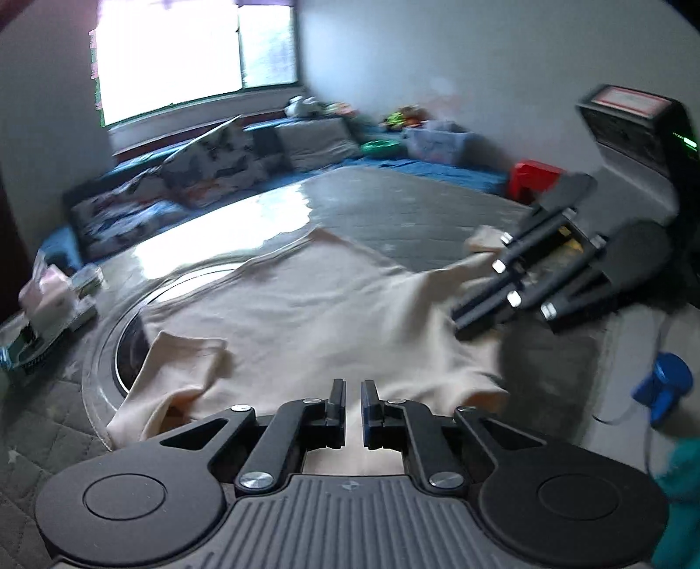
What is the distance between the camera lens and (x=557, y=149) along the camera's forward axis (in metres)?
1.633

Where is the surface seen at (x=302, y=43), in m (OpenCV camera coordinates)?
(-0.528, -2.786, 2.561)

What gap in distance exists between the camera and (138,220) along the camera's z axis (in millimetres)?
1406

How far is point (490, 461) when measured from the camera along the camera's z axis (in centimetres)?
6.6

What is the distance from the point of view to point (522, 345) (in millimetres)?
276

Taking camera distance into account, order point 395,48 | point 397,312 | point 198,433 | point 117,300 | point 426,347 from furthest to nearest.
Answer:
point 395,48, point 117,300, point 397,312, point 426,347, point 198,433

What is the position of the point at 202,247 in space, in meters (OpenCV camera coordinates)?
(-0.242, -0.095, 0.481)

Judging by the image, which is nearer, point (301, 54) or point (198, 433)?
point (198, 433)

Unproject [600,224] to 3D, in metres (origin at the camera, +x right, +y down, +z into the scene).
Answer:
(0.149, -0.049, 0.148)

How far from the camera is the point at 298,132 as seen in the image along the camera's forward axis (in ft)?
7.107

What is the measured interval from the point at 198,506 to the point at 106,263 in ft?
2.014

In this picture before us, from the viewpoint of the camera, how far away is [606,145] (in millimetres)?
147

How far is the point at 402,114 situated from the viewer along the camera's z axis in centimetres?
223.3

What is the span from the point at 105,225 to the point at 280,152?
1.370 meters

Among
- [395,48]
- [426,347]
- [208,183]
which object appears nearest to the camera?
[426,347]

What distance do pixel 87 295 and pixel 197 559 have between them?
1.594 ft

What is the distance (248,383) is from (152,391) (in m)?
0.090

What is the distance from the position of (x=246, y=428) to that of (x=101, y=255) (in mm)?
1736

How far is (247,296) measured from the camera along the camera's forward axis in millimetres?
362

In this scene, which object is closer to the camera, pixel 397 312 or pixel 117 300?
pixel 397 312

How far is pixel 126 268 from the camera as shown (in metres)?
0.448

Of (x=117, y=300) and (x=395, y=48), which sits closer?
(x=117, y=300)

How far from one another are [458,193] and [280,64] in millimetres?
3199
